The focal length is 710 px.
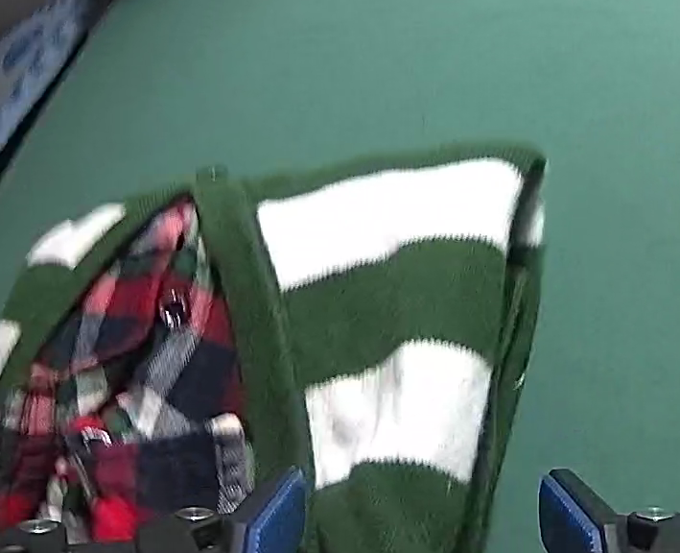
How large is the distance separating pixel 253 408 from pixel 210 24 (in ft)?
1.19

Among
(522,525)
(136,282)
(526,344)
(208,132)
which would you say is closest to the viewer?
(522,525)

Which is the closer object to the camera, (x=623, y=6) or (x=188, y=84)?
(x=623, y=6)

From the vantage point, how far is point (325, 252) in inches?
8.71

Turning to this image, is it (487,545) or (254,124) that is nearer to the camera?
(487,545)

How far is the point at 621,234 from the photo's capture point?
224mm

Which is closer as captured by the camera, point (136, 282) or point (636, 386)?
point (636, 386)

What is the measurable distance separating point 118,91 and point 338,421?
0.40 metres

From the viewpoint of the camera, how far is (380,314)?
0.20 metres

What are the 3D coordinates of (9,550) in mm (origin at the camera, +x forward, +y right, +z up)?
(78, -42, -33)

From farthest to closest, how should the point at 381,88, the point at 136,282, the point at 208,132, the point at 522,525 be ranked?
1. the point at 208,132
2. the point at 381,88
3. the point at 136,282
4. the point at 522,525

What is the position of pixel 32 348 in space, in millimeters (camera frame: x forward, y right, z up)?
(272, -127, -28)

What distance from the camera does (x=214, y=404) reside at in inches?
8.52

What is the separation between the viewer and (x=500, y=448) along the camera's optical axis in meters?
0.20

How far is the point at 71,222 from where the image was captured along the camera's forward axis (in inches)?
16.98

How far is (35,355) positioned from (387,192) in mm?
157

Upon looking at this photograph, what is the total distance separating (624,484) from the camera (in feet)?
0.59

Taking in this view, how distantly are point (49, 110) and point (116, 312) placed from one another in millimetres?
384

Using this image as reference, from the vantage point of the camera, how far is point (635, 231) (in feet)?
0.73

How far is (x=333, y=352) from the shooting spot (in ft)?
0.67

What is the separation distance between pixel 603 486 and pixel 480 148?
0.352ft

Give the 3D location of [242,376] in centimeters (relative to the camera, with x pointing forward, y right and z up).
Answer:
(21.6, -3.0, -3.1)

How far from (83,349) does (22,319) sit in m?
0.05
